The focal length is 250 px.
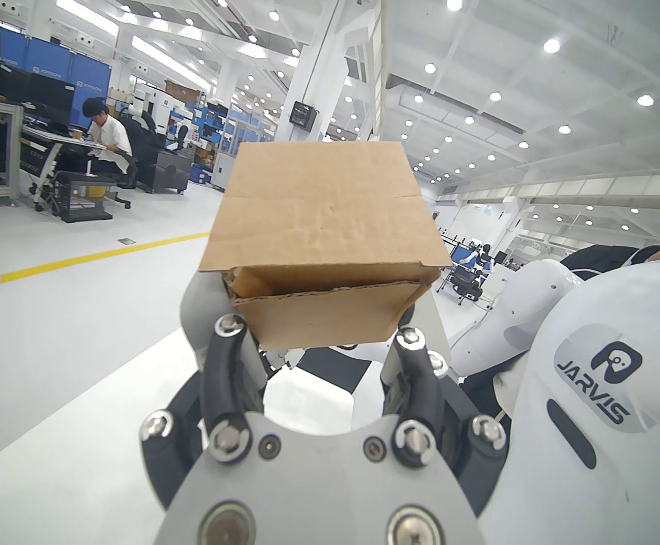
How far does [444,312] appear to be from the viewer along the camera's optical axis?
4207 mm

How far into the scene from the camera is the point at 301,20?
15.607 feet

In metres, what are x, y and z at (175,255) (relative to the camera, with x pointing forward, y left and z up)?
(2.505, 1.517, 0.214)

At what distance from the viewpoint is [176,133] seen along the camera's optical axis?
4273 millimetres

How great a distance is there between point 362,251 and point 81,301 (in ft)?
7.01

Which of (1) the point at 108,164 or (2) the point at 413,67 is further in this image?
(2) the point at 413,67

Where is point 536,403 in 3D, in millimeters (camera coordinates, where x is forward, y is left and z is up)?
(237, -220, -131)

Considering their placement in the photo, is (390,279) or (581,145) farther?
(581,145)

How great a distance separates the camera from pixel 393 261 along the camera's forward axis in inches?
3.21

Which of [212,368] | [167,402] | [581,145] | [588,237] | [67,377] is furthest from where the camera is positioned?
[588,237]

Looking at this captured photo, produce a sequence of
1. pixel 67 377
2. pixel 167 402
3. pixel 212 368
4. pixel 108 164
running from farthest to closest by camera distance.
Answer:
1. pixel 108 164
2. pixel 67 377
3. pixel 167 402
4. pixel 212 368

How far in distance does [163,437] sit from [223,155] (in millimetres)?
6751

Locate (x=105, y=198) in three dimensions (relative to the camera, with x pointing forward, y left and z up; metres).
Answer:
(2.747, 2.529, 0.906)

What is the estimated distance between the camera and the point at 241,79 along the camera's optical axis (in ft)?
21.39

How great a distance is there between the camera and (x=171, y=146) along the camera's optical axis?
4050 mm

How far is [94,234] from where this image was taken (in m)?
2.22

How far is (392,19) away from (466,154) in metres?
4.19

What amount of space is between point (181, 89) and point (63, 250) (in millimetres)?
6534

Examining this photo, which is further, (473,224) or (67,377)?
(473,224)

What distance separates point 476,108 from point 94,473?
300.65 inches

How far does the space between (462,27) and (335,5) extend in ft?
7.71

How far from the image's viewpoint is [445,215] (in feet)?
23.58

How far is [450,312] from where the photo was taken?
170.50 inches
